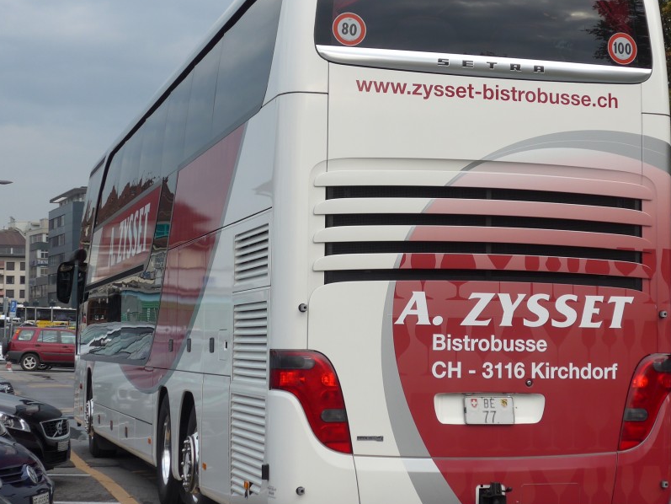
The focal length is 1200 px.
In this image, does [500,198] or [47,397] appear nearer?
[500,198]

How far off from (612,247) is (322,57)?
2.21 metres

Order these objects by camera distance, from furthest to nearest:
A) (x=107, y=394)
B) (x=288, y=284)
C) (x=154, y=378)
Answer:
(x=107, y=394)
(x=154, y=378)
(x=288, y=284)

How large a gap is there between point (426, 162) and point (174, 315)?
397cm

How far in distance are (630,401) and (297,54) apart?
3.05m

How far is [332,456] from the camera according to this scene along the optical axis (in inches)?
281

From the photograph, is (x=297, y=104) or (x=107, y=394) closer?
(x=297, y=104)

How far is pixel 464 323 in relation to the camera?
7.33 metres

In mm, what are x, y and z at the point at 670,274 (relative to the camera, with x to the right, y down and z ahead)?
(2203, 148, 7799)

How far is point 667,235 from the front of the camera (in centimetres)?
783

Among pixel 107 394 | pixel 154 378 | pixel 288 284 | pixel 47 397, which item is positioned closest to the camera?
pixel 288 284

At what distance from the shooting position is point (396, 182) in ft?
24.1

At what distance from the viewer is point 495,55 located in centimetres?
763

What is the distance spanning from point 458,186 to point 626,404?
1777 millimetres

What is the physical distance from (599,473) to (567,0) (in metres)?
3.08

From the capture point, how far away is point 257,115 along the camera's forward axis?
805 centimetres

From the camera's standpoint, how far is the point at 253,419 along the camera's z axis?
304 inches

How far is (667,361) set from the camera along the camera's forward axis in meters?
7.78

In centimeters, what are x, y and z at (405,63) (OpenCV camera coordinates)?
(44, -118, 746)

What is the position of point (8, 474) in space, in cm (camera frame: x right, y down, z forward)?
(-217, 148, 816)

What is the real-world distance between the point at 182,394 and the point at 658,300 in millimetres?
4288

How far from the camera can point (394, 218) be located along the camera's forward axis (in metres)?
7.34
